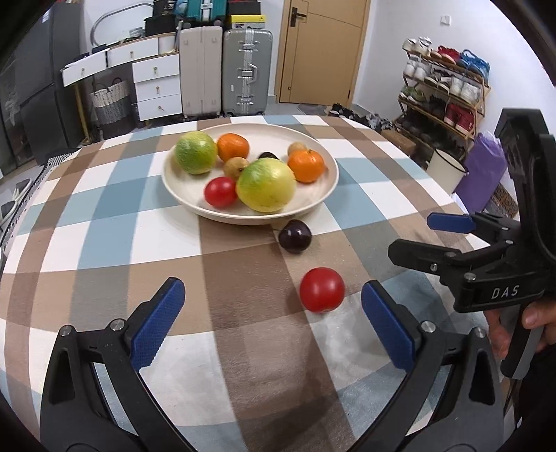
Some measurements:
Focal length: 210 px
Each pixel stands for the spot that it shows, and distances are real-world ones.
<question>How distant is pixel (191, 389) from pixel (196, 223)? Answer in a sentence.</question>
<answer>Measured in 3D, the distance from pixel (196, 223) to pixel (191, 389) is 6.2 in.</answer>
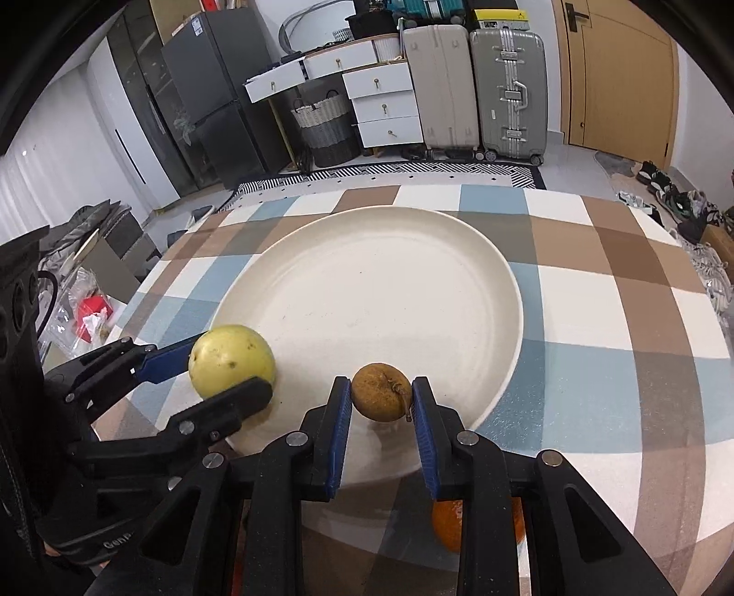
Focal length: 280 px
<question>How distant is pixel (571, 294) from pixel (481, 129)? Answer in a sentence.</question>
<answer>Measured in 3D, the distance from pixel (481, 129) to pixel (571, 294) is 60.2 in.</answer>
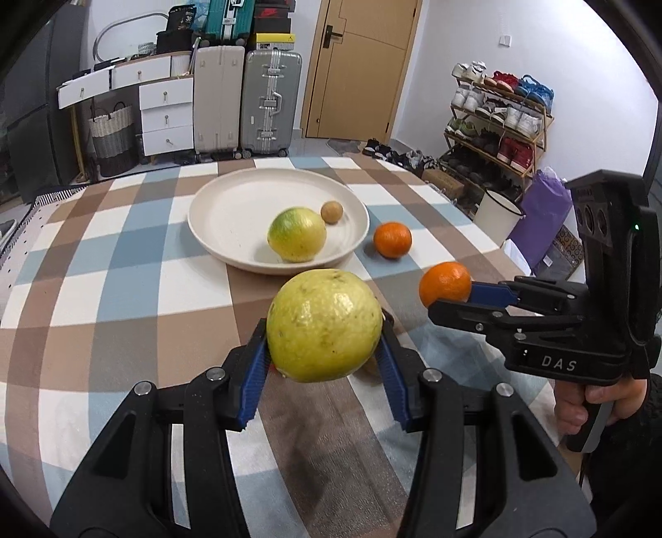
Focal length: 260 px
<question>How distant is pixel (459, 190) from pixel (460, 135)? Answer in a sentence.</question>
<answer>Measured in 3D, the distance from pixel (460, 135) to pixel (459, 190) is 16.9 in.</answer>
